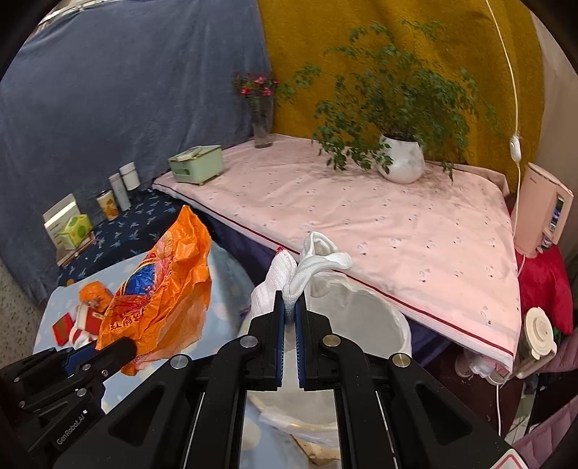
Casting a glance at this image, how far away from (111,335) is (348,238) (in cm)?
40.3

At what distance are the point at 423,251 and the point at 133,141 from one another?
120.3 centimetres

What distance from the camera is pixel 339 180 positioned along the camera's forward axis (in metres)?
0.651

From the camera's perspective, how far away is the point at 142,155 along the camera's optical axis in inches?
34.18

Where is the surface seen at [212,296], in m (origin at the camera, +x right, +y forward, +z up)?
(-0.146, 0.396, -0.100)

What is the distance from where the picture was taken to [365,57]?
59.7 cm

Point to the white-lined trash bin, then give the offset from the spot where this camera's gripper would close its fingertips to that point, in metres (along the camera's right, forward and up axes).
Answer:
(361,310), offset (0.122, 0.236, -0.081)

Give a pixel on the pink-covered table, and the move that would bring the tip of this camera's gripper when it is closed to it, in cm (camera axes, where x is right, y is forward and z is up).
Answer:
(397, 231), offset (22.2, 30.2, 6.1)

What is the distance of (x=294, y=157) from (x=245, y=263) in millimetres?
490

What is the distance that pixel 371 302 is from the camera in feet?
1.114

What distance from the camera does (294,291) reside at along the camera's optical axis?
113 mm

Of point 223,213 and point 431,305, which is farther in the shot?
point 223,213

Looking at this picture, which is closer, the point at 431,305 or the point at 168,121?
the point at 431,305

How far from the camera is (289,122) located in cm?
109.9

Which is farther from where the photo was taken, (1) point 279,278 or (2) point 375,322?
(2) point 375,322

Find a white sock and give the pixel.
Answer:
(307, 263)

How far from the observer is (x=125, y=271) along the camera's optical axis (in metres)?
0.467

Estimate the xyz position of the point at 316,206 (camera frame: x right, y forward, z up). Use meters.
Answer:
(0.064, 0.534, 0.086)

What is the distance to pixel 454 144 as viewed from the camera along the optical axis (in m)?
0.585

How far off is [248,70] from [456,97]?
3.270 feet
